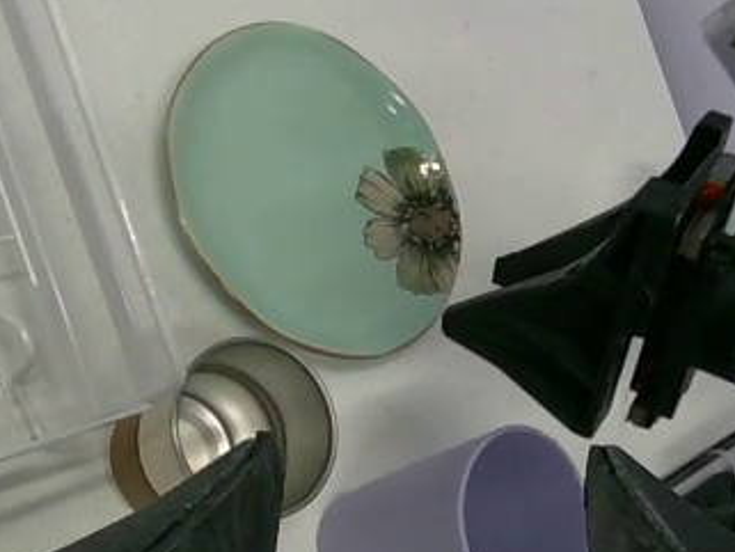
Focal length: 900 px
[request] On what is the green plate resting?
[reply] The green plate is resting on a white surface.
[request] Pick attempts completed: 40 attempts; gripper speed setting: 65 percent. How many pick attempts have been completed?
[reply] A total of 40 attempts have been completed.
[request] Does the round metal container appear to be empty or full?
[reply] The round metal container appears to be empty.
[request] Does a 26cm opening suffice to grasp the plate at column 298, row 209 across its width? (Y/N)
[reply] Y
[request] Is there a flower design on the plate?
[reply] Yes, there is a flower design on the plate.
[request] If I'm looking through this camera, how far away is the plate at column 298, row 209? Give it in centimeters. A rough figure will do.
[reply] About 51cm
